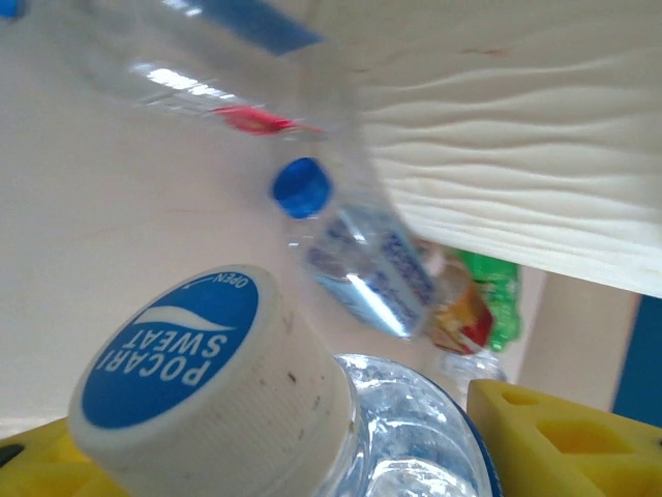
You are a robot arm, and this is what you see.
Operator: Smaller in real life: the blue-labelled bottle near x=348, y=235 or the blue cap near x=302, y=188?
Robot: the blue cap
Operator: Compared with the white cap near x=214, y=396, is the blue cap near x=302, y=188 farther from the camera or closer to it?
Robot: farther
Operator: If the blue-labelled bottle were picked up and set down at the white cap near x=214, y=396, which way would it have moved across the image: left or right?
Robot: left
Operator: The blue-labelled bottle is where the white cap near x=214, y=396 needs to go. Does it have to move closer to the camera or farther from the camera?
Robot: farther
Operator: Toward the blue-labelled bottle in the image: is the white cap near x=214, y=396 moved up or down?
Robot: up
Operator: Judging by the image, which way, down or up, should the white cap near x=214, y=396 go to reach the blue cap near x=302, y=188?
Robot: up
